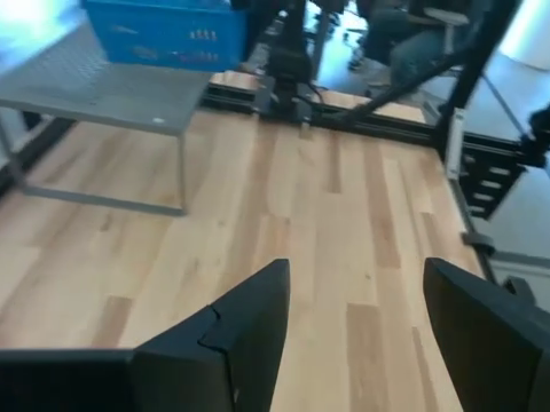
Would the gripper have to move left or right to meet the blue basket at <169, 33>? Left
Up or down in the image to point at the blue basket at <169, 33>? Up
What distance along the pointing axis separates the jaws from the blue basket at <169, 33>? Round it. Don't use digits. Twenty-eight centimetres
